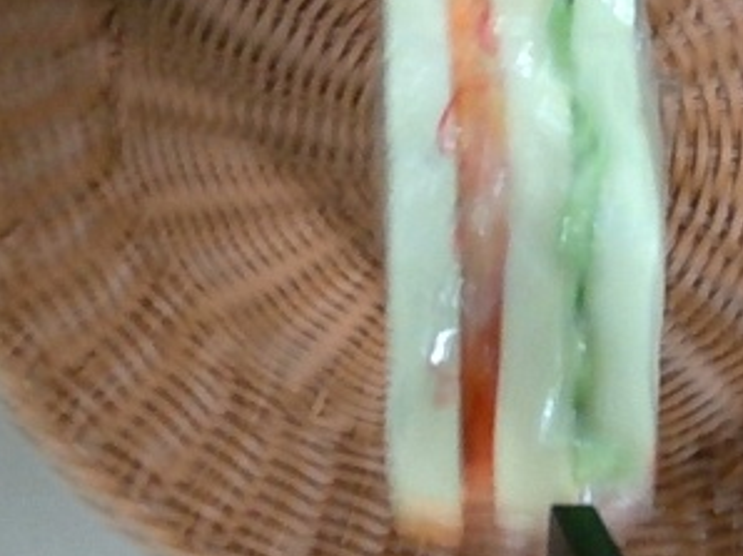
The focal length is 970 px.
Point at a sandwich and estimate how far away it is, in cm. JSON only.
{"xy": [519, 163], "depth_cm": 17.5}
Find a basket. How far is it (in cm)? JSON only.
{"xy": [73, 163], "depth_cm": 27.1}
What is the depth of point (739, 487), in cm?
27.0
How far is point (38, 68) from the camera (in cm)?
25.5
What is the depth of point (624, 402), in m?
0.158
